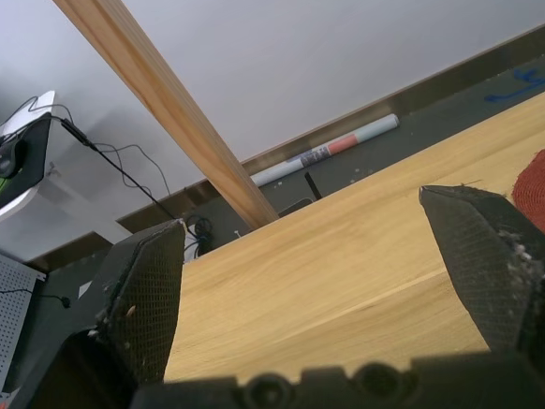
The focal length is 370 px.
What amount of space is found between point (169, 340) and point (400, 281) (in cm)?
23.1

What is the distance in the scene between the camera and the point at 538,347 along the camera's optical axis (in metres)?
0.068

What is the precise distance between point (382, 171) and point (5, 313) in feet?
4.754

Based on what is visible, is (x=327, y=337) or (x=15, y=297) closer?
(x=327, y=337)

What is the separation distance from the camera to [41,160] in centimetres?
73.3

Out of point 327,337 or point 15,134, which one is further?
point 15,134

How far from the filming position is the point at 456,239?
8.9 cm

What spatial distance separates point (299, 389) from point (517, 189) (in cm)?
28.9

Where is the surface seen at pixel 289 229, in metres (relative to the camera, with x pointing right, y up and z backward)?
(0.017, -0.024, -0.355)

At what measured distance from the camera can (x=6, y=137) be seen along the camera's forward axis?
852 millimetres

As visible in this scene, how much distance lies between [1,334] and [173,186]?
29.75 inches

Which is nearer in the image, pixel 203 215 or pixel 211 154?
pixel 211 154

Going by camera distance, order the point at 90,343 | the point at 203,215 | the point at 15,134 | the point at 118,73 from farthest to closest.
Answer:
the point at 203,215 → the point at 15,134 → the point at 118,73 → the point at 90,343

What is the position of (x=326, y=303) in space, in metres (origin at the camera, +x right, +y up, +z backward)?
(0.044, -0.080, -0.299)

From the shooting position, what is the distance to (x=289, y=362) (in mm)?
286

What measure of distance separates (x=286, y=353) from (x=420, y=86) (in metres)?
1.062

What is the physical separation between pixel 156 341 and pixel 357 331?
22.2 cm

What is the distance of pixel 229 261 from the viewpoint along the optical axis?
366mm

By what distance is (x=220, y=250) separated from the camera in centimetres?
38.0

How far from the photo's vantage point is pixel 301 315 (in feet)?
0.994

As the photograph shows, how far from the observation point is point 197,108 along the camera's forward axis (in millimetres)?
321

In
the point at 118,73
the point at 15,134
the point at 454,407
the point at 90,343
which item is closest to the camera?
the point at 454,407

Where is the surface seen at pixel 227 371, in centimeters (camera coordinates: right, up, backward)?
(-3.7, -13.6, -30.5)
